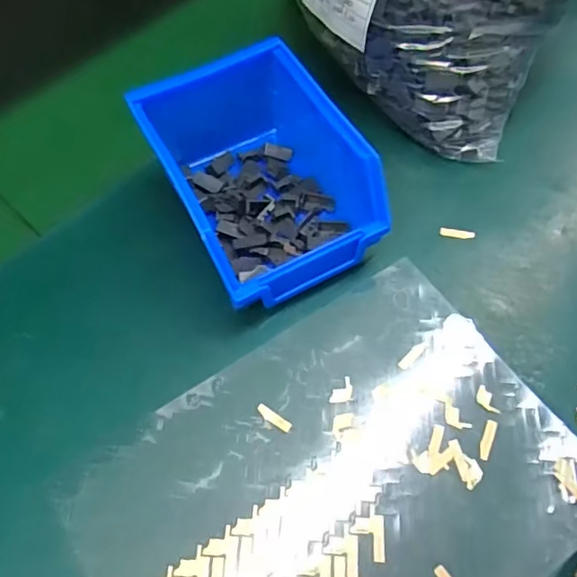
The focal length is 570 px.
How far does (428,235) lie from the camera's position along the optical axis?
1.238 ft

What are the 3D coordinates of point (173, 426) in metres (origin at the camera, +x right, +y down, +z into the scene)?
(-0.064, 0.077, 0.318)

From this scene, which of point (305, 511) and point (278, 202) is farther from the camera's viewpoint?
point (278, 202)

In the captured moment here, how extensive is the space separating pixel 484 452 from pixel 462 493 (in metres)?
0.03

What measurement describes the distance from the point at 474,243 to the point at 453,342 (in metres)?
0.08

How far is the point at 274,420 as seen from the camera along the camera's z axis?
1.044ft

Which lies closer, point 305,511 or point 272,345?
point 305,511

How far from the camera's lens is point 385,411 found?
0.32 m

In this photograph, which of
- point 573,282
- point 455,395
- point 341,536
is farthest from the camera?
point 573,282

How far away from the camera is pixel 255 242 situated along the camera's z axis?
360mm

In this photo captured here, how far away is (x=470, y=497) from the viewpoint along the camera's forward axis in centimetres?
29.5

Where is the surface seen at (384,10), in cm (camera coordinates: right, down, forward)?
(6.1, -17.7, 36.2)

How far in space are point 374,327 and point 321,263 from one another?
0.05 meters

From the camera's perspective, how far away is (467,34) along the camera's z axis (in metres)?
0.36

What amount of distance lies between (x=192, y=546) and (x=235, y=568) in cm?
2.4

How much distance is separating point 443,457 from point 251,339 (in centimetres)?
12.6

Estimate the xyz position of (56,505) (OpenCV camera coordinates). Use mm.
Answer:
(-122, 114, 300)

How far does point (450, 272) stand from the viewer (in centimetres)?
36.3

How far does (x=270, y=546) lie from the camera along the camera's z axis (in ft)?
0.94

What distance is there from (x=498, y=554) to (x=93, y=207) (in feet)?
1.04

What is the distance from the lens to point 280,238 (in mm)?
361

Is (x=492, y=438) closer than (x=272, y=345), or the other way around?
(x=492, y=438)

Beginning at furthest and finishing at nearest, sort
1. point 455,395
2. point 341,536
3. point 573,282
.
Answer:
1. point 573,282
2. point 455,395
3. point 341,536
